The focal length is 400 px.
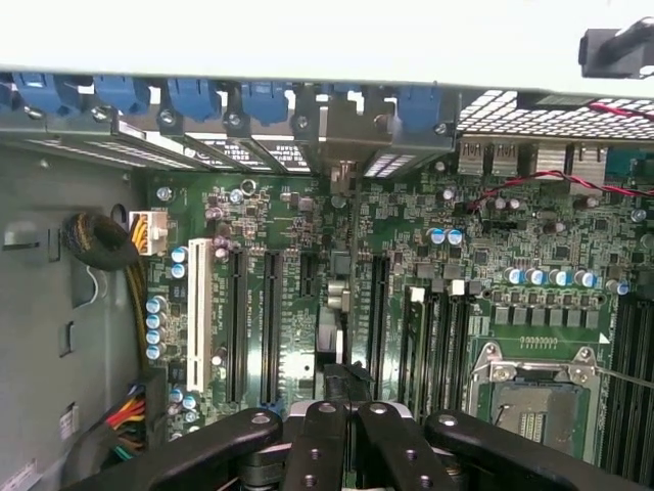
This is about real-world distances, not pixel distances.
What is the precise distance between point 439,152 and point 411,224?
0.11m

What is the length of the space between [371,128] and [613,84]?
5.7 centimetres

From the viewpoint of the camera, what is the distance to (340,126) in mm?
115

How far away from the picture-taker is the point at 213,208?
22.7 cm

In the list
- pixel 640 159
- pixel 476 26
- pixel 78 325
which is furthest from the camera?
pixel 640 159

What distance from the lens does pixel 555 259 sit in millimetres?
229

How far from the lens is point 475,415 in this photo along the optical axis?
9.32 inches

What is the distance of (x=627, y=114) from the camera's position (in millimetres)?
115

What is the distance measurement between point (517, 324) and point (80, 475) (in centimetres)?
23.4

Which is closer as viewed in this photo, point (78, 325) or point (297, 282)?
point (78, 325)

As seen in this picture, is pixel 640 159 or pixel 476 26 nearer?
pixel 476 26

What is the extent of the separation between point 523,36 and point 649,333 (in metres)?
0.23

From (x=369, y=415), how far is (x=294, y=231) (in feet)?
0.46

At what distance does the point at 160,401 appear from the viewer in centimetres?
22.8

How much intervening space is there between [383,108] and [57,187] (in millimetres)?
139

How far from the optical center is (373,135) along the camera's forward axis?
11.5cm

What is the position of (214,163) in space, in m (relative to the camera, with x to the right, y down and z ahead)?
(-0.056, -0.043, 0.200)

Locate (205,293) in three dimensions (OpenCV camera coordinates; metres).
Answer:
(-0.067, 0.024, 0.225)

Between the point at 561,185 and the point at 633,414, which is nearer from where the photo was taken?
the point at 561,185

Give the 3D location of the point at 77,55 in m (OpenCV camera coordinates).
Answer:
(-0.049, -0.038, 0.078)

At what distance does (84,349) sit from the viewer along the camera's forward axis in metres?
0.19

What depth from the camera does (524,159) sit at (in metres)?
0.21

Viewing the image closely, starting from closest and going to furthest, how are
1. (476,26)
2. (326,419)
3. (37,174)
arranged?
(476,26), (326,419), (37,174)
